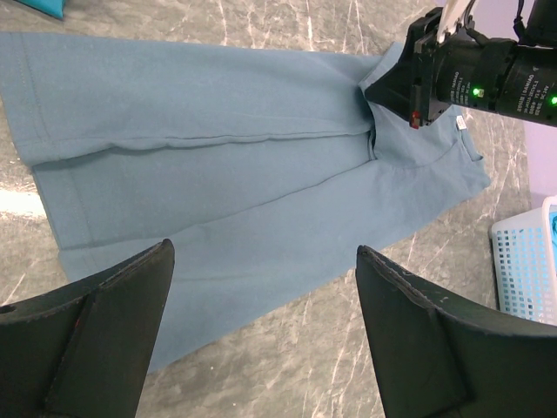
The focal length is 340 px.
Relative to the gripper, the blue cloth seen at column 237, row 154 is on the left.
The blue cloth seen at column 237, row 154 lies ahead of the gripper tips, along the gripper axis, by 19.1 centimeters.
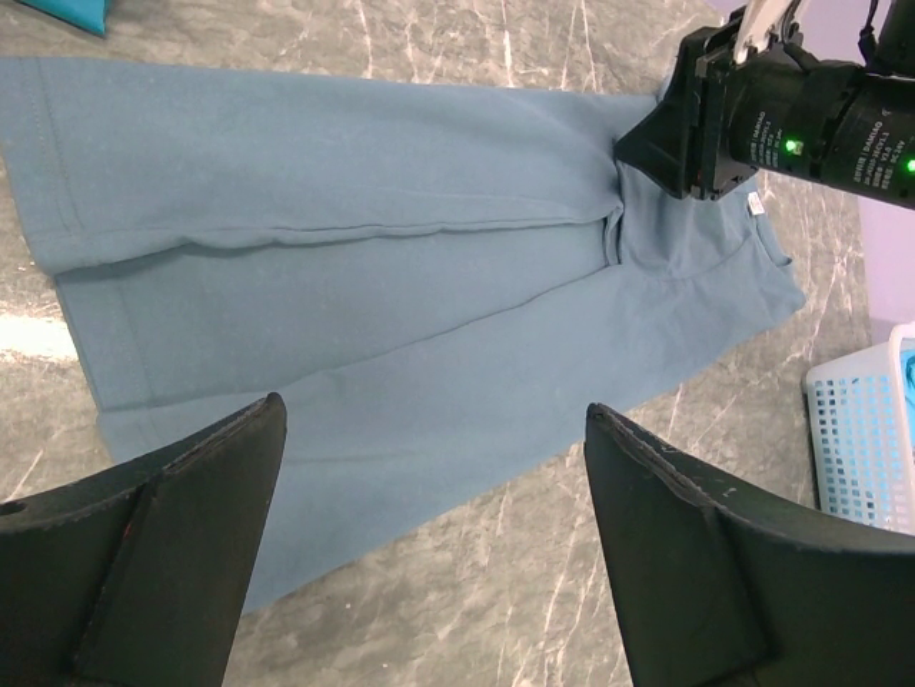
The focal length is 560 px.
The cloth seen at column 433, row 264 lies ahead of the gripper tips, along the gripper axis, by 20.2 centimeters.
